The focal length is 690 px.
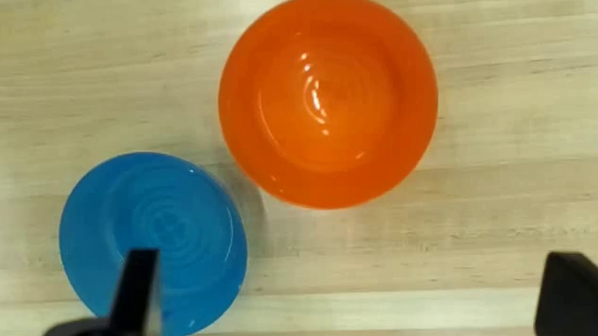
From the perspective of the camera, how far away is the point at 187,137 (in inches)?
17.61

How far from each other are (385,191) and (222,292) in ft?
0.408

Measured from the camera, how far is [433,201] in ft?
1.452

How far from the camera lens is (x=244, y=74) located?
1.354ft

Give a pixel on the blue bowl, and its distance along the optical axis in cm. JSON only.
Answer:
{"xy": [185, 221], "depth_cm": 45.2}

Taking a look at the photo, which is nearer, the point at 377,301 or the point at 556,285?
the point at 556,285

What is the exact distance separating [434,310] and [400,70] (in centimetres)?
15.8

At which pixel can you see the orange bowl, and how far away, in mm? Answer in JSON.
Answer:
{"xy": [328, 100], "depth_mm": 434}

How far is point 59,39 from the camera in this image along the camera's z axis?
17.35 inches

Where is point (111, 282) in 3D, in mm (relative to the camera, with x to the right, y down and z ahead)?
(-129, 79, 466)

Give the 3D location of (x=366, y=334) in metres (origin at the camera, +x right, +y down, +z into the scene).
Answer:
(0.044, 0.112, 0.467)

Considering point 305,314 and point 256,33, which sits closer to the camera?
point 256,33

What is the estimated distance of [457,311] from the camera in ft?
1.501

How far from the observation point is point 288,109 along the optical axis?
434mm

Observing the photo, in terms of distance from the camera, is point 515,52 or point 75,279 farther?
point 75,279

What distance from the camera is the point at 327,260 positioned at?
45.8 cm

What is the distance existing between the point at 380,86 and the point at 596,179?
13.8 cm

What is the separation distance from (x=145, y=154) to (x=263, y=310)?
134 mm

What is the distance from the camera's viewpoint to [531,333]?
0.456 metres
